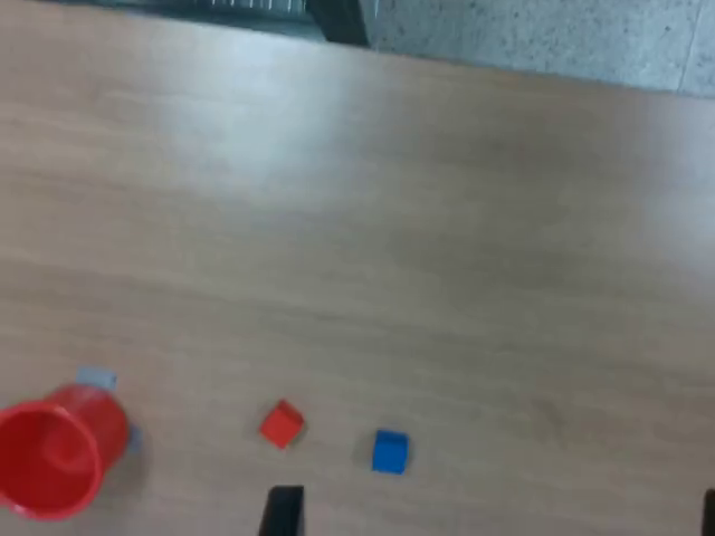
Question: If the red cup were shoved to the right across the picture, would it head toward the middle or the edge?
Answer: the middle

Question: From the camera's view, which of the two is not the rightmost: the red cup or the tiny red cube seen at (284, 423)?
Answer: the red cup

